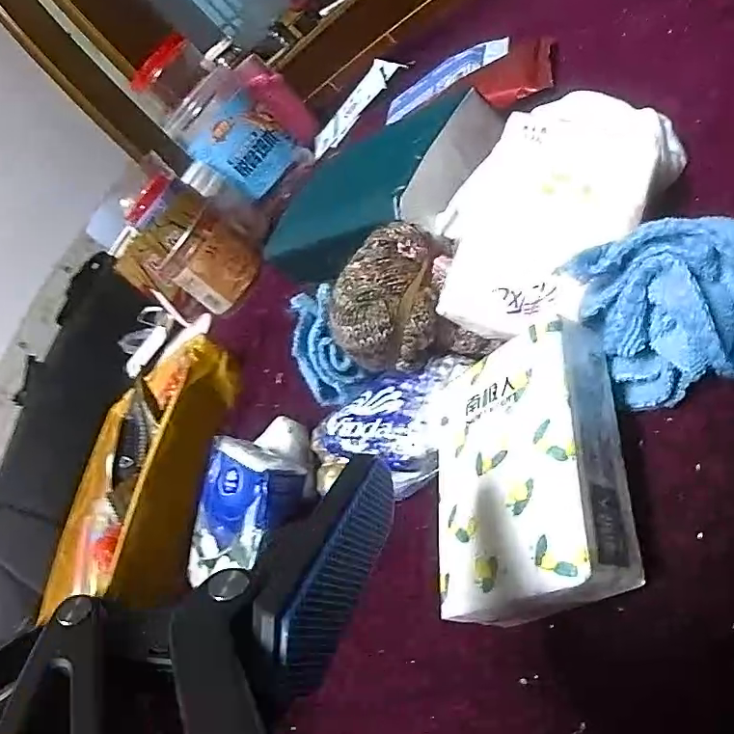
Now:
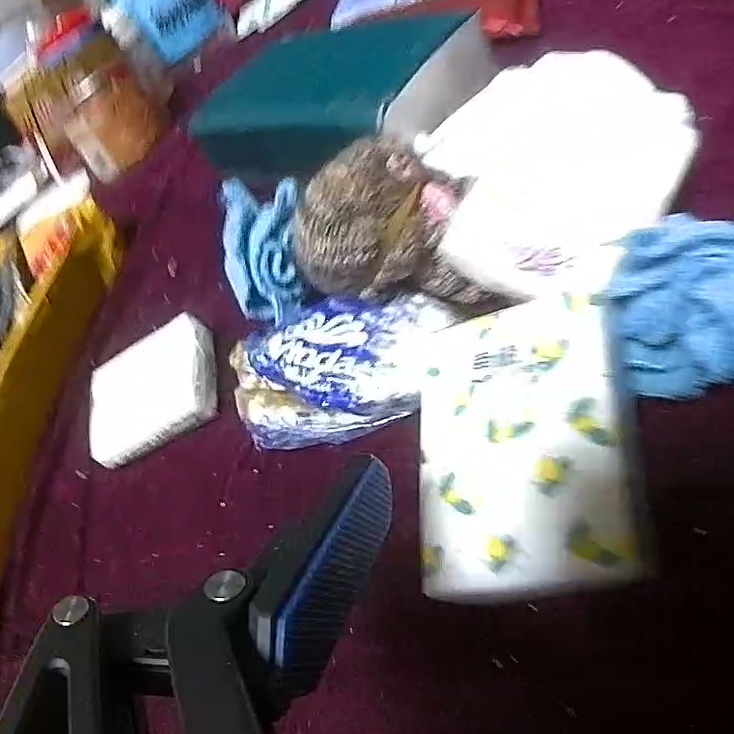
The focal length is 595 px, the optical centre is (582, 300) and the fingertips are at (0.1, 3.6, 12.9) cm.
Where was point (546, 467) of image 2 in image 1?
[515, 489]
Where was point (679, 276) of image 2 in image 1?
[626, 283]
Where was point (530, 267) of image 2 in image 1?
[515, 309]
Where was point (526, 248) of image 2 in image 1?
[512, 292]
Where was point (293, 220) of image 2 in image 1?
[329, 315]
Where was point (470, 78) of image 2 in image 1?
[481, 148]
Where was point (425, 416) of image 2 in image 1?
[440, 461]
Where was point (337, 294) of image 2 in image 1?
[382, 372]
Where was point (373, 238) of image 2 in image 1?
[387, 315]
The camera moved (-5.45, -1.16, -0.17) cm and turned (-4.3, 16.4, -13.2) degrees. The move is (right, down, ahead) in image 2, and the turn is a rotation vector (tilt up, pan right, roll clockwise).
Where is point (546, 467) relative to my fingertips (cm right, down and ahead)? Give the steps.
Same point in image 1: (515, 489)
Lens distortion: small
With the camera's turn undone = (515, 489) rotated by (4.3, -16.4, 13.2) degrees = (296, 413)
Shift in x = 296 − 546 = -250 px
Pixels from centre = 296 − 582 = -286 px
Depth = (focal length × move right − pixels from centre × move ahead) ÷ shift = (595 × (-5.45) − (-286) × (-0.17)) ÷ (-250) = (-3242.75 − 48.62) ÷ (-250) = -3291.37 ÷ (-250) = 13.2 cm
Right of the camera = (x − centre x) × depth ÷ focal length = (546 − 582) × 13.2 ÷ 595 = -0.8 cm
Down from the camera = (y − centre y) × depth ÷ focal length = (467 − 300) × 13.2 ÷ 595 = 3.7 cm
From the fingertips = (right, down, depth) − fingertips = (-0.8, 3.7, 13.2) − (0.1, 3.6, 12.9) = (-0.9, 0.1, 0.3) cm
Between the fingers? yes
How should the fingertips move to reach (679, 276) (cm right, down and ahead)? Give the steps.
Same point in image 1: (626, 283)
Lens distortion: small
With the camera's turn undone = (626, 283) rotated by (4.3, -16.4, 13.2) degrees = (463, 228)
Shift in x = 463 − 679 = -216 px
Pixels from centre = 463 − 582 = -119 px
Depth = (focal length × move right − pixels from centre × move ahead) ÷ shift = (595 × (-5.45) − (-119) × (-0.17)) ÷ (-216) = (-3242.75 − 20.23) ÷ (-216) = -3262.98 ÷ (-216) = 15.1 cm
Right of the camera = (x − centre x) × depth ÷ focal length = (679 − 582) × 15.1 ÷ 595 = 2.5 cm
Down from the camera = (y − centre y) × depth ÷ focal length = (276 − 300) × 15.1 ÷ 595 = -0.6 cm
From the fingertips = (right, down, depth) − fingertips = (2.5, -0.6, 15.1) − (0.1, 3.6, 12.9) = (2.4, -4.2, 2.2) cm
Between the fingers? no
